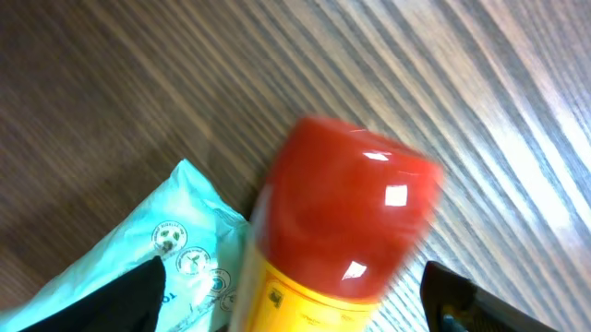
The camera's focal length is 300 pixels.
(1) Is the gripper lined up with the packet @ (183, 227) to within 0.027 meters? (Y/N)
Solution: N.
